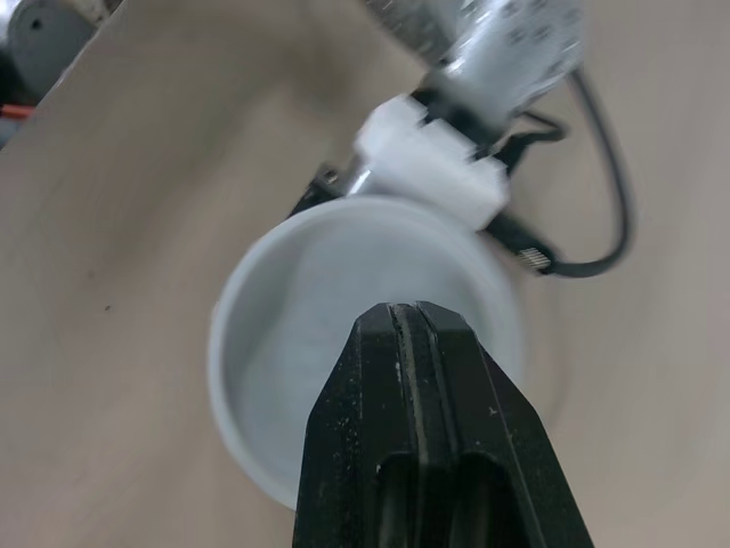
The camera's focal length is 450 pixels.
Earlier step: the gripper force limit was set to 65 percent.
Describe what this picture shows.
A black gripper points down over a round, pale dish-like object, with a blurry metal and white mechanical part and a black cable just beyond it.
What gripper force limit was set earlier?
65 percent
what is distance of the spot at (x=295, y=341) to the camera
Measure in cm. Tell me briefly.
Roughly 10.8 cm from the viewpoint.
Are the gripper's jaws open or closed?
The gripper's jaws look closed.
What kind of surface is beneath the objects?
They are over a plain, light tan surface.
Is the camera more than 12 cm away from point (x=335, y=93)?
Yes
